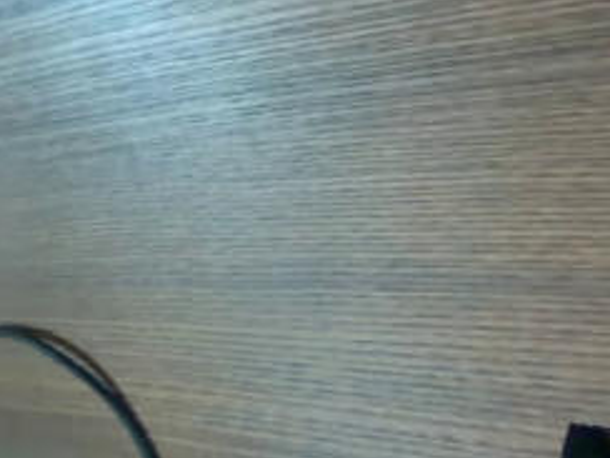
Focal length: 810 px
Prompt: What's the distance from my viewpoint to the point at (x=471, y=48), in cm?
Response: 21.4cm

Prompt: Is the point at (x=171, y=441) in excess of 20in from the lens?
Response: no

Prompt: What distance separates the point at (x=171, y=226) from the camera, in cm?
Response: 26.8cm

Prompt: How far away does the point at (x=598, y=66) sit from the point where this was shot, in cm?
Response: 20.4cm

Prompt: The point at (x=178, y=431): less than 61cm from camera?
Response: yes

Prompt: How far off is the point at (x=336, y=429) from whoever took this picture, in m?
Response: 0.263m

